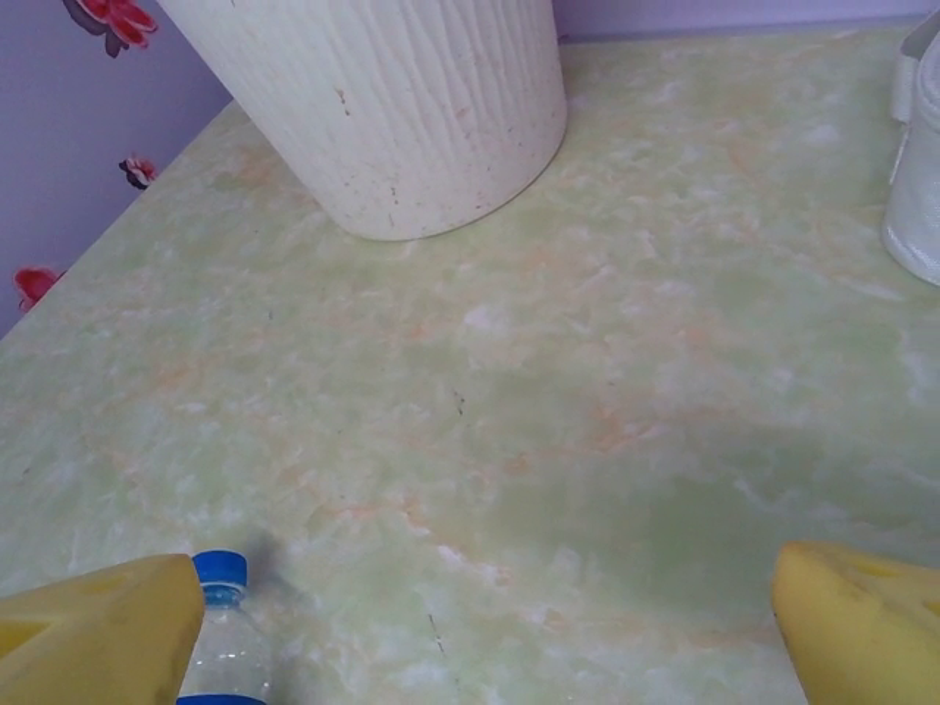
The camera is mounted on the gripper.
Question: I need to point straight at the blue-labelled bottle at (x=229, y=661). How much left/right, how much up/down? Reply in plain English.
Answer: In the plane normal to the approach direction, the tool must move to align with the blue-labelled bottle at (x=229, y=661) by 12.7 cm to the left and 19.2 cm down.

Question: How far is it from the fingertips to the blue cap at (x=223, y=566)? Reply in plain English.
Answer: The gap between the jaw tips and the blue cap at (x=223, y=566) is about 24.3 cm.

Question: depth from camera for the blue-labelled bottle at (x=229, y=661)
Reply in plain English.
Answer: The blue-labelled bottle at (x=229, y=661) is at a depth of 28.9 cm.

